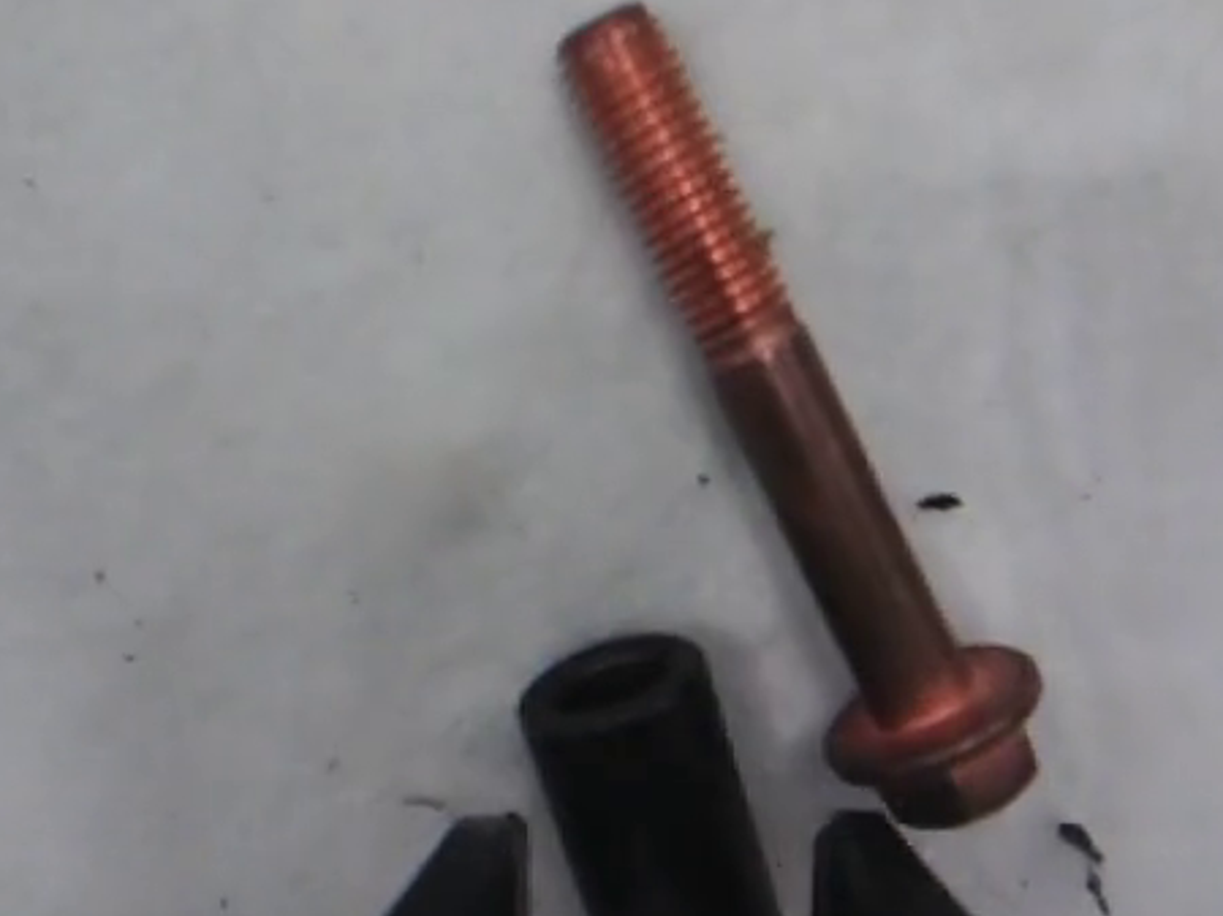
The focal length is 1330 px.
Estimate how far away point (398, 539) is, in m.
0.128
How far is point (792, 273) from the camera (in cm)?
12.2
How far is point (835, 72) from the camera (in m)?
0.116
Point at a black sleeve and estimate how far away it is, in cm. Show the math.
Location: (653, 843)
Endpoints: (573, 872), (747, 812)
Size in the image = √((747 - 573)² + (872 - 812)²) = 184 px
Actual size ≈ 1.7 cm
Depth = focal length · actual size / size in the image = 1330 · 1.7 / 184 = 12.3 cm
